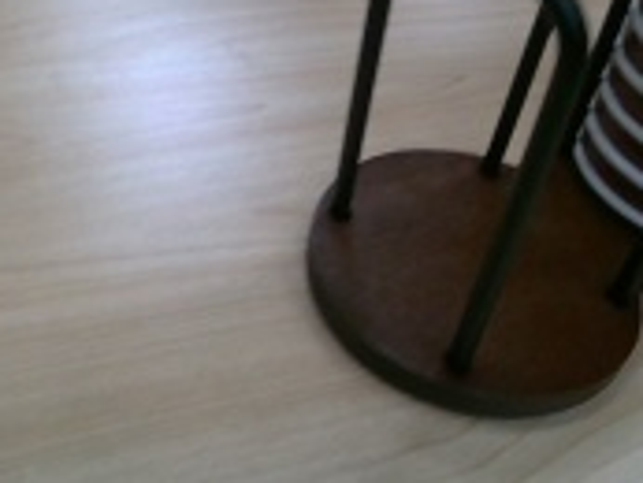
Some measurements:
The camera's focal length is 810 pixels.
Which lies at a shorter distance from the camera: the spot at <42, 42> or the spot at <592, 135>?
the spot at <592, 135>
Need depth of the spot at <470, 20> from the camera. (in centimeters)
40.4 centimeters
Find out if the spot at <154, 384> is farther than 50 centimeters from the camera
no
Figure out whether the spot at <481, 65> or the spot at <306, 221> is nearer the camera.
the spot at <306, 221>
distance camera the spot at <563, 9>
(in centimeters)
15.5 centimeters
